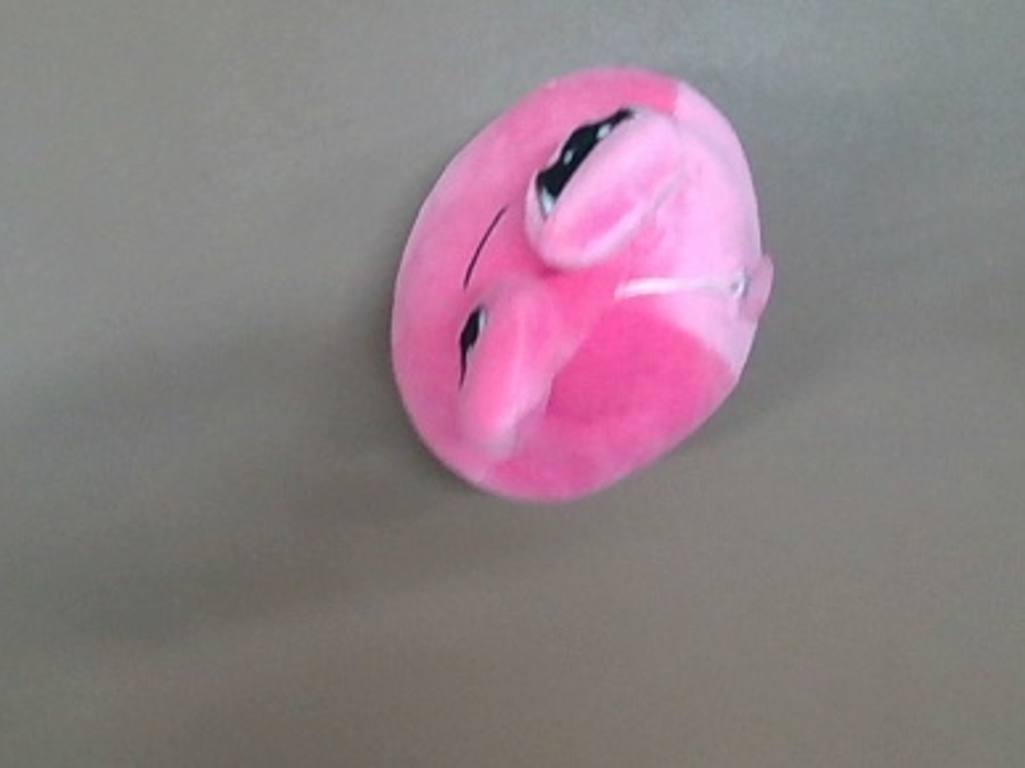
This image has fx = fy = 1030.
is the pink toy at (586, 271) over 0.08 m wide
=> yes
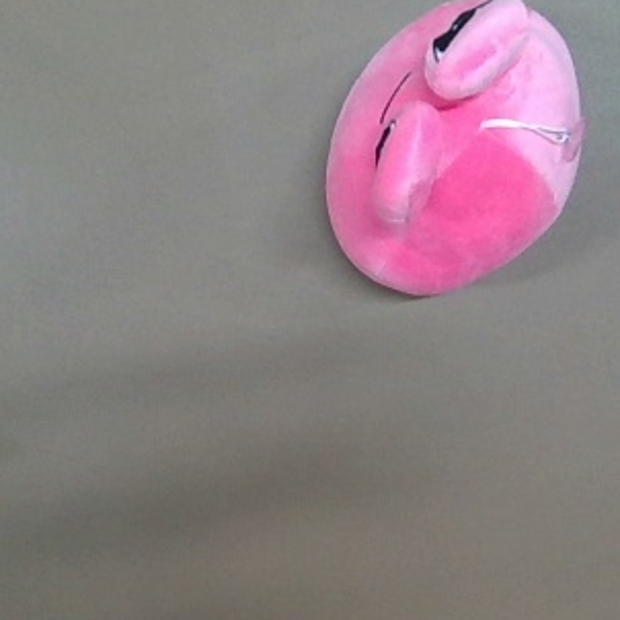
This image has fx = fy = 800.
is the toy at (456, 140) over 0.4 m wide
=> no
